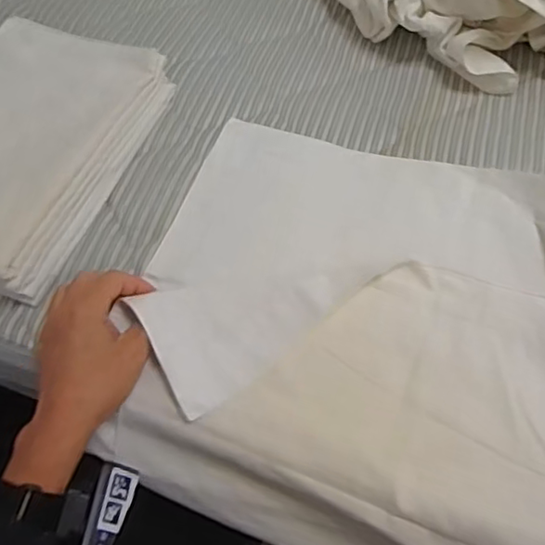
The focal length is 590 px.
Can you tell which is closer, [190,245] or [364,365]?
[364,365]

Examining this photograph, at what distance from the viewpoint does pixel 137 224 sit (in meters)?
0.590

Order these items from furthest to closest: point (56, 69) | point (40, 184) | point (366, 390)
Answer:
1. point (56, 69)
2. point (40, 184)
3. point (366, 390)

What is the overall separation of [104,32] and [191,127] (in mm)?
188

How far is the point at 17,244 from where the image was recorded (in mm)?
528

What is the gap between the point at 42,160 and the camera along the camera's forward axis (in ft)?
1.864

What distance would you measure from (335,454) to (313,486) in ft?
0.092

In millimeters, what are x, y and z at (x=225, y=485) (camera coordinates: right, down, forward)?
(-36, 166, 531)

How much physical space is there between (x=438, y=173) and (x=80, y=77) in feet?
1.263

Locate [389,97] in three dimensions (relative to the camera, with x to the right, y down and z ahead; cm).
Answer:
(13.3, -19.9, 63.7)

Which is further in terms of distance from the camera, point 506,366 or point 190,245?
point 190,245

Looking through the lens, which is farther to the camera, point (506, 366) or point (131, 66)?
point (131, 66)

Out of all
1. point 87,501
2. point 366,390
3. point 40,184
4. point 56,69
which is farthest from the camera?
point 56,69

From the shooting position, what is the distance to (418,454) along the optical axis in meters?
0.475

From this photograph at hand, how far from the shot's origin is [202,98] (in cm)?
64.6

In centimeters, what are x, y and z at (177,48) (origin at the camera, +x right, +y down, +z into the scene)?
(-11.4, -26.9, 67.8)

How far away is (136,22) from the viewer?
0.699 m

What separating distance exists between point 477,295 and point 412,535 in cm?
18.7

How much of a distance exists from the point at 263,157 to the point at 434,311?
0.747 ft

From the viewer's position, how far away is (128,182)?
605 millimetres

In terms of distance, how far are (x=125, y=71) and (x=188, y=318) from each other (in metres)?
0.269

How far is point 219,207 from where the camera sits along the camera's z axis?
0.581 metres

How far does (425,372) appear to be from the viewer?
498 millimetres
